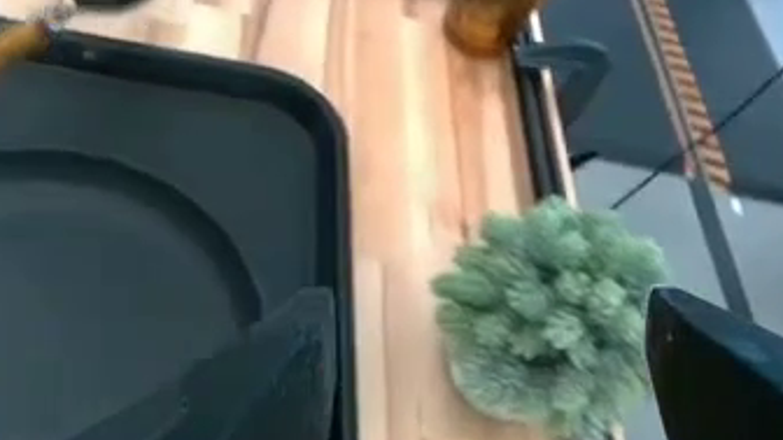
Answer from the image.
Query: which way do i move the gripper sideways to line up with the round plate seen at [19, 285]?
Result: left
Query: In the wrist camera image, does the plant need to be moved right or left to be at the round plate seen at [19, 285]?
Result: left
